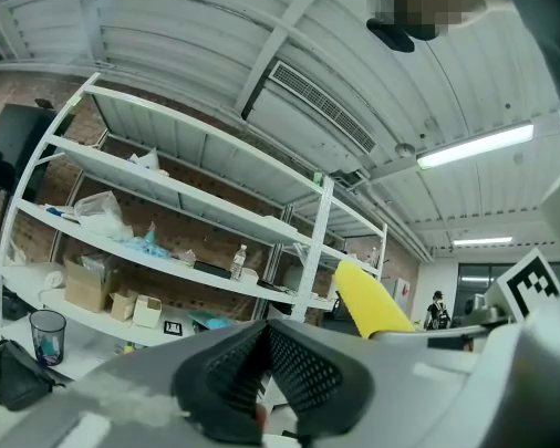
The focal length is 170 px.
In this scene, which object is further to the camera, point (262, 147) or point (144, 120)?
point (262, 147)

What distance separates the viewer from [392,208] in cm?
276.3

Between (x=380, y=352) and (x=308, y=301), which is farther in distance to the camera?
(x=308, y=301)

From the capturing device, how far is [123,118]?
799mm

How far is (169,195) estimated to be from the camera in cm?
93.7

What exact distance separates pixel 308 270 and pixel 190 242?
968 millimetres

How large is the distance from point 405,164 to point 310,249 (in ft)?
5.369

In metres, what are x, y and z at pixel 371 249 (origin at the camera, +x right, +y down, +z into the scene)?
(1.466, 0.390, 2.528)

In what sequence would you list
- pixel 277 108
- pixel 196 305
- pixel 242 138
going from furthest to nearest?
pixel 242 138, pixel 277 108, pixel 196 305

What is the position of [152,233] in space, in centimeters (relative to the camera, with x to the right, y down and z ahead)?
(-90.4, 6.1, 98.4)

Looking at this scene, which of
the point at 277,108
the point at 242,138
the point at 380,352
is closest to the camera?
the point at 380,352

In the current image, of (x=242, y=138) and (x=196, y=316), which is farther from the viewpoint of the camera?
(x=242, y=138)

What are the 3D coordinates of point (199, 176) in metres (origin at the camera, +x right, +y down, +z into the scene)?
(-0.703, -0.434, 1.357)

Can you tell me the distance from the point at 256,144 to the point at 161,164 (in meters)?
0.976

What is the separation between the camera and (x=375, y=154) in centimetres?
187.1

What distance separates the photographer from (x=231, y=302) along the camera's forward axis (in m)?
1.378

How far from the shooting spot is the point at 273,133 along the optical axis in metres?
1.623

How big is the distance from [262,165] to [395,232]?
2.765 metres

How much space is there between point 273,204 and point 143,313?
1388 mm

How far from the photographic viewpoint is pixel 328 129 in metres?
1.502

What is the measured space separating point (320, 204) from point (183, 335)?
1.245 meters

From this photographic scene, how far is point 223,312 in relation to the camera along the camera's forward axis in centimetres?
132.2

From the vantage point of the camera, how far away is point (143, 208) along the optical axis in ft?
3.626
